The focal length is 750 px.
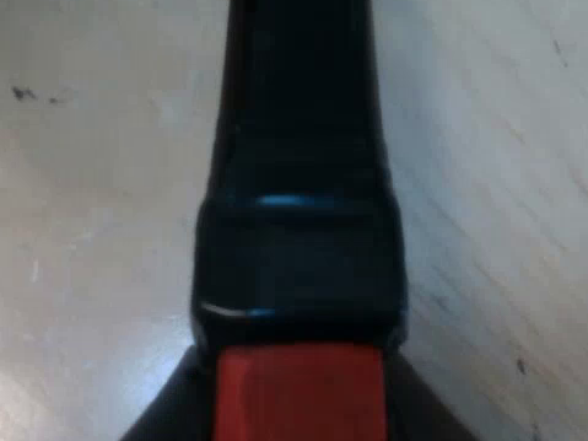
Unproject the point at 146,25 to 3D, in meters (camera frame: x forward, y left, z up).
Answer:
(0.159, 0.031, 0.041)

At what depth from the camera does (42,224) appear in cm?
14.7

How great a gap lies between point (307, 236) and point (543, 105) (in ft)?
0.28

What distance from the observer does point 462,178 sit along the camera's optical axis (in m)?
0.15

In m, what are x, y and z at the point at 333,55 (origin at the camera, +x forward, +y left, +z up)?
(0.106, -0.005, 0.023)

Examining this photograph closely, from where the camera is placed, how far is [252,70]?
10.4 cm

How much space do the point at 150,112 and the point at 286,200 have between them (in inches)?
2.69

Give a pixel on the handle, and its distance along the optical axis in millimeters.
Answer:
(300, 178), 97 millimeters

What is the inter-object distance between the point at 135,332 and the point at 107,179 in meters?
0.03

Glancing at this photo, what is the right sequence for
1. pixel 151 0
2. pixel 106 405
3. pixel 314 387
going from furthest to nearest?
pixel 151 0 → pixel 106 405 → pixel 314 387

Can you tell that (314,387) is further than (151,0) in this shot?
No

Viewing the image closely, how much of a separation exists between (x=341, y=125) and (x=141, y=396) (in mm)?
69

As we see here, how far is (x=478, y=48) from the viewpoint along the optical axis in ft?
0.53

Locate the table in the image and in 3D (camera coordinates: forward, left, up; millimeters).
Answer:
(30, 178), at (149, 52, 8)

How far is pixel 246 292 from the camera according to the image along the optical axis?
0.294ft

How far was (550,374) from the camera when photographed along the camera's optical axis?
0.14m

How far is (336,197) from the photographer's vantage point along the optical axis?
0.10 m

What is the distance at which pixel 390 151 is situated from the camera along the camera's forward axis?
0.15m
